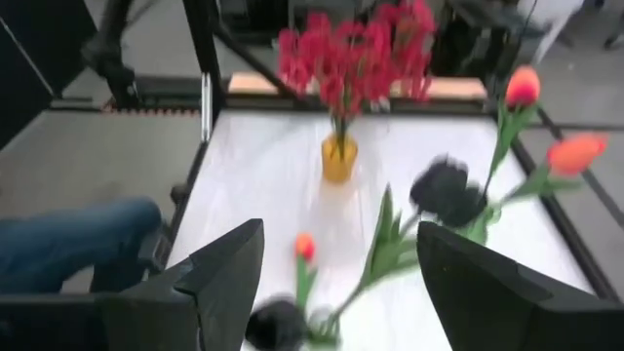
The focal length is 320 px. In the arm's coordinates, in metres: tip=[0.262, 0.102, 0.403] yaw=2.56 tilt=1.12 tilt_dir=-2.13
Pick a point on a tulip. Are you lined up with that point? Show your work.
Tulip: at (572, 154)
Spot straight below the gripper: below the picture
Offset right in the picture ≈ 0.225 m
Offset up in the picture ≈ 0.154 m
Picture right, in the arm's axes = (cos(yaw), sin(yaw)) = (cos(2.56), sin(2.56)) = (-0.836, 0.549)
Picture up, in the arm's axes = (-sin(yaw), cos(yaw)) = (-0.549, -0.836)
Move = offset right · picture right + offset up · picture up = 0.225 · (-0.836, 0.549) + 0.154 · (-0.549, -0.836) = (-0.273, -0.005) m
Goal = tip + move = (0.262, 0.102) + (-0.273, -0.005) = (-0.011, 0.097) m
Distance to move = √((-0.273)² + (-0.005)²) = 0.273 m
Lined up (within 0.02 m)? 0.273 ≥ 0.02, so no
